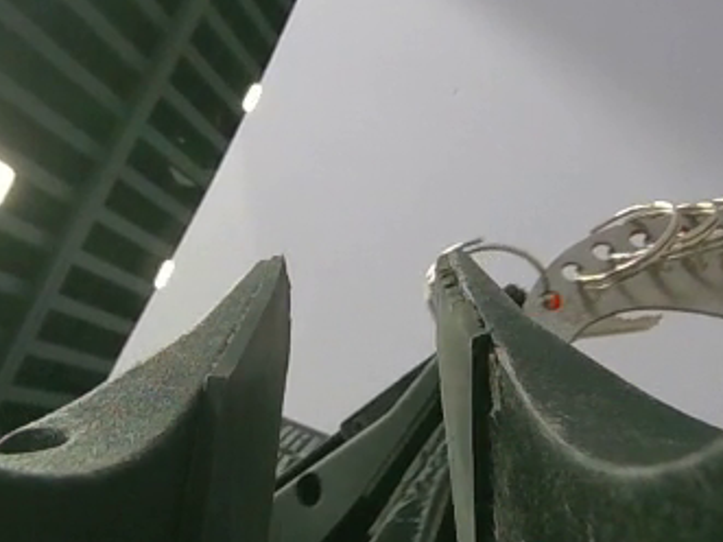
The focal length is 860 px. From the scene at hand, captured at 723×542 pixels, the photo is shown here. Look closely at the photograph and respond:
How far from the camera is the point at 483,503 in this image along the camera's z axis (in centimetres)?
8.9

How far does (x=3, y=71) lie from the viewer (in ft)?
6.64

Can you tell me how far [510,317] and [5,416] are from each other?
2.71 m

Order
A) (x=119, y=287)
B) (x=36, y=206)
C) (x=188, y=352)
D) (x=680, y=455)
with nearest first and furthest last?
1. (x=680, y=455)
2. (x=188, y=352)
3. (x=36, y=206)
4. (x=119, y=287)

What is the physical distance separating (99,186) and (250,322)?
2.49m

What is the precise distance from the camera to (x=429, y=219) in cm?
87.5

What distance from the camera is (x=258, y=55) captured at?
9.949 feet

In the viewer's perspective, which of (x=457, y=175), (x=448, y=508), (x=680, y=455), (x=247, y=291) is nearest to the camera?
(x=680, y=455)

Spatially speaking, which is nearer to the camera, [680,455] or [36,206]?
[680,455]

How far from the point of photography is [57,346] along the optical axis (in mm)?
2658

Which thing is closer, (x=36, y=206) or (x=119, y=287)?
(x=36, y=206)

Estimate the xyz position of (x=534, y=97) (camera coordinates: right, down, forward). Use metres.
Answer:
(0.179, -0.180, 0.875)

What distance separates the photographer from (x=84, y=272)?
8.626ft

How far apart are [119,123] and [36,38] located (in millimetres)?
463

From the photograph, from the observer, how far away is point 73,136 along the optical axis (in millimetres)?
2339

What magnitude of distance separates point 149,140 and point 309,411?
1.96m

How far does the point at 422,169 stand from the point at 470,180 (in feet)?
0.17

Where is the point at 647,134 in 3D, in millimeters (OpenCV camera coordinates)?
(284, -136, 841)

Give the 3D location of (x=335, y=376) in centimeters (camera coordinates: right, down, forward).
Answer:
(-2.6, 10.3, 86.2)

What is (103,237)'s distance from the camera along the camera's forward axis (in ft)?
8.64

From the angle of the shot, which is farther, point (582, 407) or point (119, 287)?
point (119, 287)

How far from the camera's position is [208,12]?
263.6 centimetres

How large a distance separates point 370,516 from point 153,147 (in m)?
2.60
